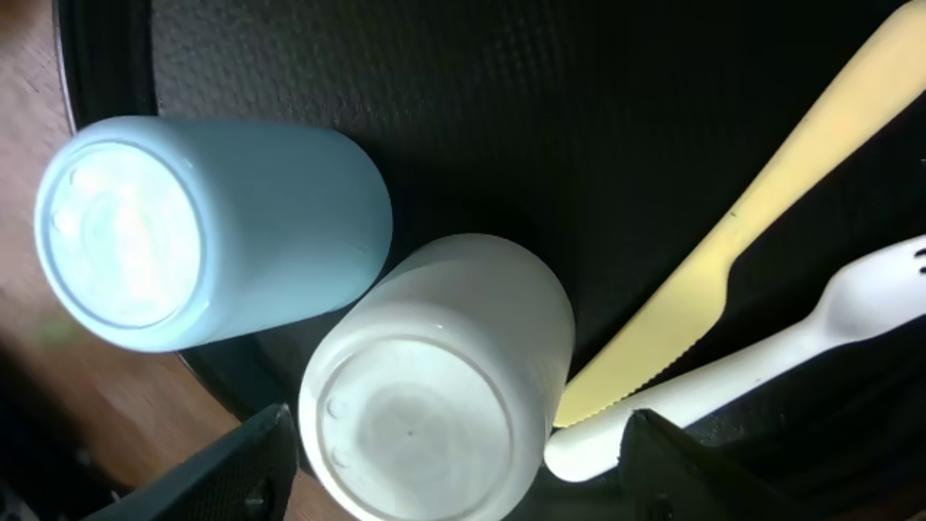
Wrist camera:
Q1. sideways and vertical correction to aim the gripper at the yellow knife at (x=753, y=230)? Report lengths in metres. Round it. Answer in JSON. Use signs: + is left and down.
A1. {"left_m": -0.10, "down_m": -0.01}

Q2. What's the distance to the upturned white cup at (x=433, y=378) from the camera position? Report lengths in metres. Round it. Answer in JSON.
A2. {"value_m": 0.10}

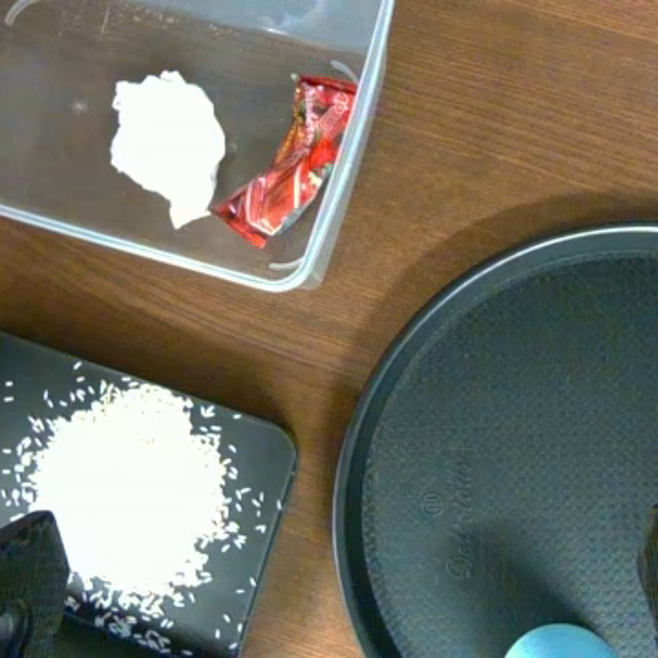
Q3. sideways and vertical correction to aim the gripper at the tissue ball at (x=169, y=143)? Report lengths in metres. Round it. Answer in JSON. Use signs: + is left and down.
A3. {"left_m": 0.12, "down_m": -0.01}

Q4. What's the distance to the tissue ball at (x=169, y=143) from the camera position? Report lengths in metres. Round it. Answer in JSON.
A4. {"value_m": 0.39}

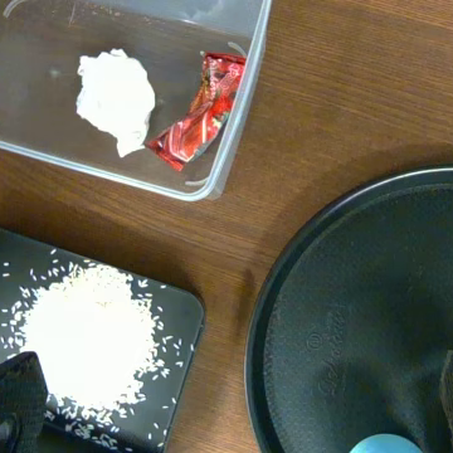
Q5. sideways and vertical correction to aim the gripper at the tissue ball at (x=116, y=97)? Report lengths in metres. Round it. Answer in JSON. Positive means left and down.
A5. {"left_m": 0.12, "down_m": -0.01}

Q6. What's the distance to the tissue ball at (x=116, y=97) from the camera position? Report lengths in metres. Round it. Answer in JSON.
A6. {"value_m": 0.39}

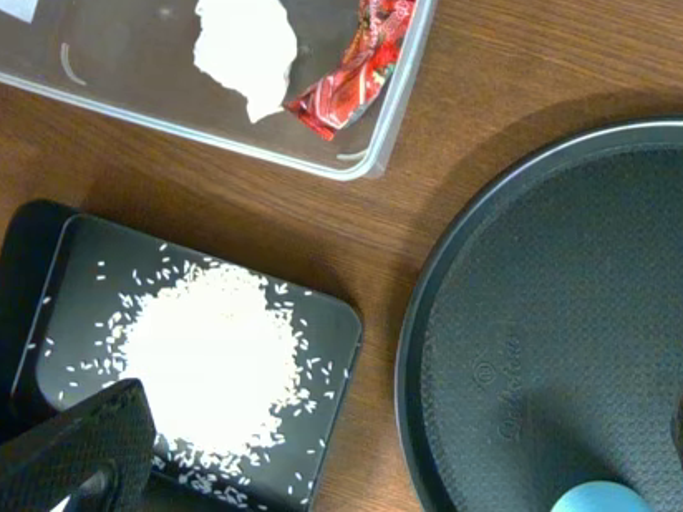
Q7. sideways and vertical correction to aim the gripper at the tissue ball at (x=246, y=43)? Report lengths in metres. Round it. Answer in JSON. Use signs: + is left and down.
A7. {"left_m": 0.12, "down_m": -0.01}

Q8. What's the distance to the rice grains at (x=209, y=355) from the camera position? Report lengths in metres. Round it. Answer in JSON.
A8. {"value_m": 0.40}

